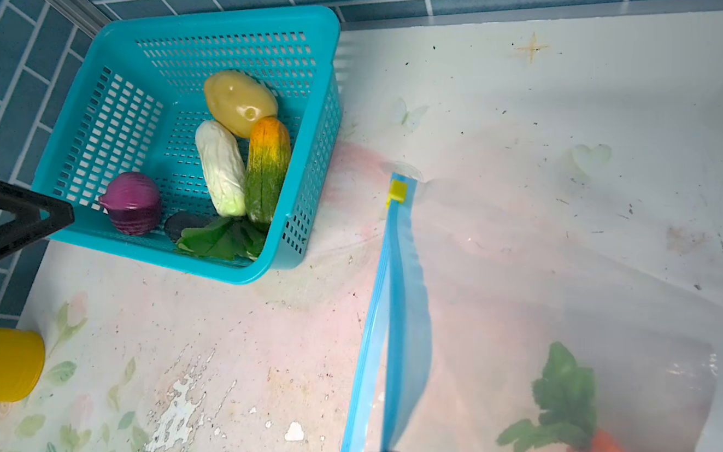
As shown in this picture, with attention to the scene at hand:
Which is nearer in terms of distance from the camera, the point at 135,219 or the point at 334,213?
the point at 334,213

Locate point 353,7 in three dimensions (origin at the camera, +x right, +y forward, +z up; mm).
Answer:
(-8, 523, 270)

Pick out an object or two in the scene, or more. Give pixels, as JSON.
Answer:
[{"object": "yellow slider", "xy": [396, 192]}, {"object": "blue zipper", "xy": [403, 304]}, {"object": "clear zip-top bag", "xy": [582, 288]}]

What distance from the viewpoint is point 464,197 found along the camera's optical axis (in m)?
0.382

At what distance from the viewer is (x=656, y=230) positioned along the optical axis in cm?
31.3

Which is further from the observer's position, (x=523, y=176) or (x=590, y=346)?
(x=523, y=176)

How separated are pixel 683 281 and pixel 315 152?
0.350 metres

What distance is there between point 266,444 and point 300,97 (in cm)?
37.7

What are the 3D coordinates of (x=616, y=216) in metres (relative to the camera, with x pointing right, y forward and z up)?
(0.232, 0.328, 0.007)

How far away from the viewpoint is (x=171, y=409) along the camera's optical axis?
16.47 inches

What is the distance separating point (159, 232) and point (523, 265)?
452mm

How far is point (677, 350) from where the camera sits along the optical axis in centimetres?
27.9

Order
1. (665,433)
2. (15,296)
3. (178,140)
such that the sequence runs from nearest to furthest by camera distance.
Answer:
(665,433), (178,140), (15,296)

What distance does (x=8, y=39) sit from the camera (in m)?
0.583

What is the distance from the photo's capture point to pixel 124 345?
1.548 feet

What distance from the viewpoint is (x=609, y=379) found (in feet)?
0.944

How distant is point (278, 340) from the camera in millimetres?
400

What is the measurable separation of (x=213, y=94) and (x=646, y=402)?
52.5 cm
